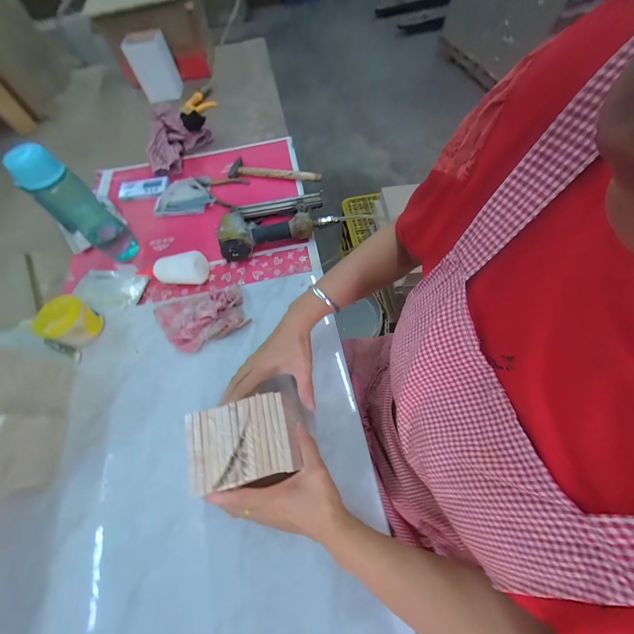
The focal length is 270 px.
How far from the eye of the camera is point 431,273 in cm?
25.8

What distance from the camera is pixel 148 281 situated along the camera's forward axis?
591 millimetres

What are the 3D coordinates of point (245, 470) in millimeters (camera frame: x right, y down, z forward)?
(-79, 169, 297)

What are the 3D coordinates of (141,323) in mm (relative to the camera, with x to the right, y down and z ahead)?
(-335, 13, 514)

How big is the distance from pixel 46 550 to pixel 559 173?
67.6 centimetres

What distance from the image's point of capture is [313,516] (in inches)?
12.31

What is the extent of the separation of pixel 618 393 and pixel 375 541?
0.892 feet

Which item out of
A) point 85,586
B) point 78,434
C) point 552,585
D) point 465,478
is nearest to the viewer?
point 552,585

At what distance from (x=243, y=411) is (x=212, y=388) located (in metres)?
0.15

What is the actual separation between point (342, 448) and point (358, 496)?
0.203ft

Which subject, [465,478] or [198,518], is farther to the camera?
[198,518]

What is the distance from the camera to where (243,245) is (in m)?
0.55

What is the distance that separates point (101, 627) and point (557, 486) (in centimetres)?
51.9

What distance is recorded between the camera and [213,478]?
295 millimetres

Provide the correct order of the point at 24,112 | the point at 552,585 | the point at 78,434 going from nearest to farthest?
the point at 552,585 → the point at 78,434 → the point at 24,112

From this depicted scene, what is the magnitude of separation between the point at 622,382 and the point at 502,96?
0.20 meters

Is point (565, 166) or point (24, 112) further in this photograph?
point (24, 112)

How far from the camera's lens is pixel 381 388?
0.47 metres

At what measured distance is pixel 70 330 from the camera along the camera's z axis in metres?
0.46

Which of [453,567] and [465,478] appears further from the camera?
[453,567]

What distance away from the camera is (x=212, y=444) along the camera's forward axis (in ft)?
1.02

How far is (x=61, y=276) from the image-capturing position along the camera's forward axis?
0.61 metres

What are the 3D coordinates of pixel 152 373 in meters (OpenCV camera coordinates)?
(-0.283, 0.098, 0.463)
